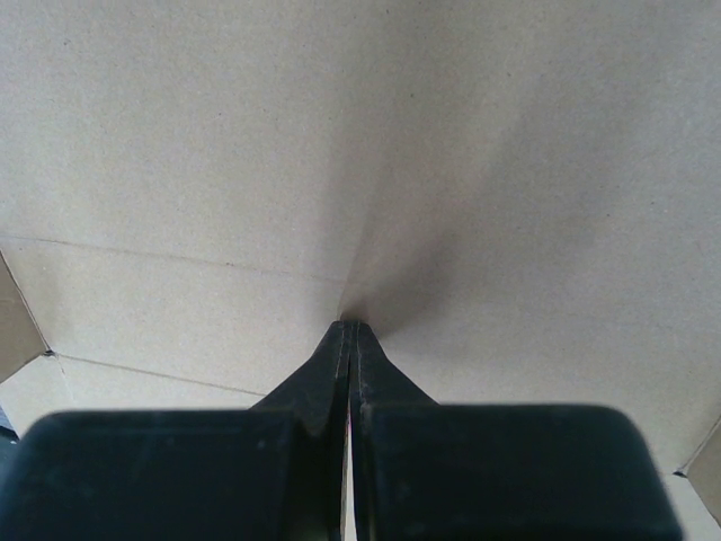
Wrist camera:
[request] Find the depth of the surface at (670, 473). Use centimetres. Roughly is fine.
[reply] 15
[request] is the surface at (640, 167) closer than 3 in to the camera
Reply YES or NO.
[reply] NO
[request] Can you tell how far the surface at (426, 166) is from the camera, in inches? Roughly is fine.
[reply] 4
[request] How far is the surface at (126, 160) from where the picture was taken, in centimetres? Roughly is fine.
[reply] 13
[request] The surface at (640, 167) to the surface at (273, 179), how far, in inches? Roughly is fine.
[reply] 4
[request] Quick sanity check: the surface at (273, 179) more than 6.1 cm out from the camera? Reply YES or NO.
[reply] YES
